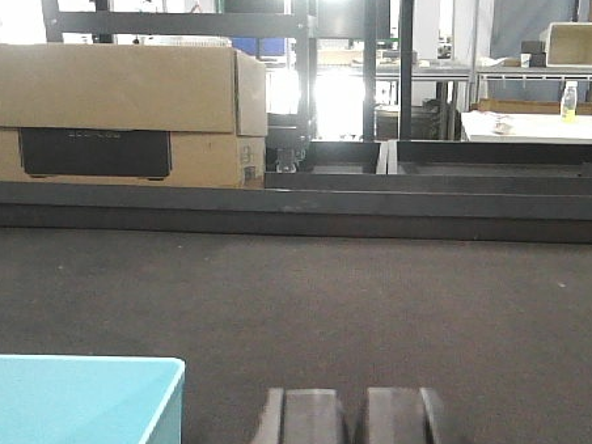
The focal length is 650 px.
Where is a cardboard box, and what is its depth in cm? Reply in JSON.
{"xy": [74, 114], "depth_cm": 100.1}
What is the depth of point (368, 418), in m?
0.10
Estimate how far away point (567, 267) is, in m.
0.91
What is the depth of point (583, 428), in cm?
56.6
